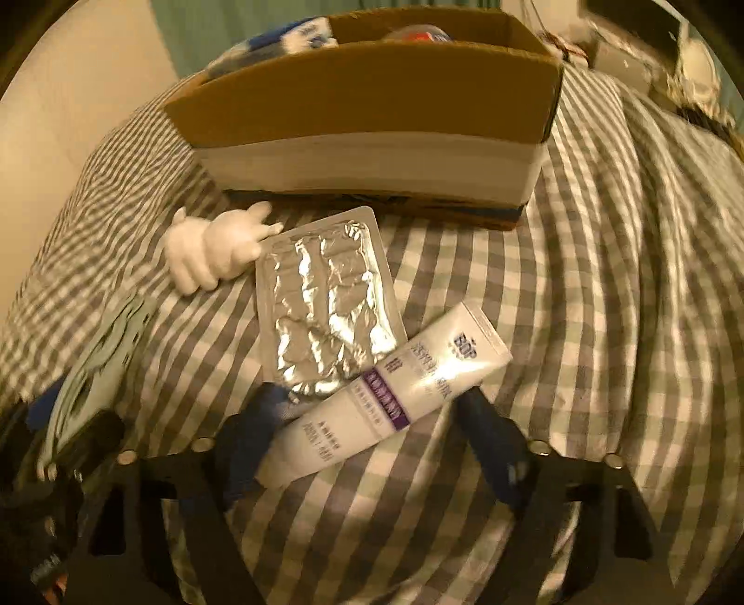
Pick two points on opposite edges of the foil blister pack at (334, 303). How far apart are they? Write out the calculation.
Actual size: about 6.2 cm
Endpoints: (260, 323), (392, 289)
Apparent size = sqrt((392 - 260)^2 + (323 - 289)^2) = 136 px
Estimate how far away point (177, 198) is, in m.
0.201
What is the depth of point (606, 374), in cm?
9.0
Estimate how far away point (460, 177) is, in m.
0.120
